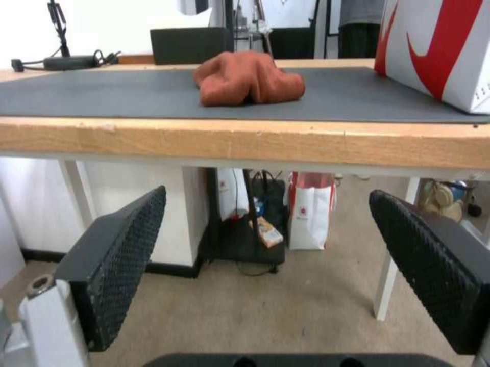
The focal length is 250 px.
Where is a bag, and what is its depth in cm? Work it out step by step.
Position in the image: (312, 190)
Edges: (290, 211), (330, 211)
Size in pixels = 330 - 290 = 40 px
Actual size ~ 19.9 cm
Depth = focal length * actual size / size in pixels = 250 * 19.9 / 40 = 124.4 cm
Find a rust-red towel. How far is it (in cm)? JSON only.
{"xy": [230, 78], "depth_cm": 28.3}
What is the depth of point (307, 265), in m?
1.21
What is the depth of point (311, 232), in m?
1.28
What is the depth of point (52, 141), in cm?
26.3
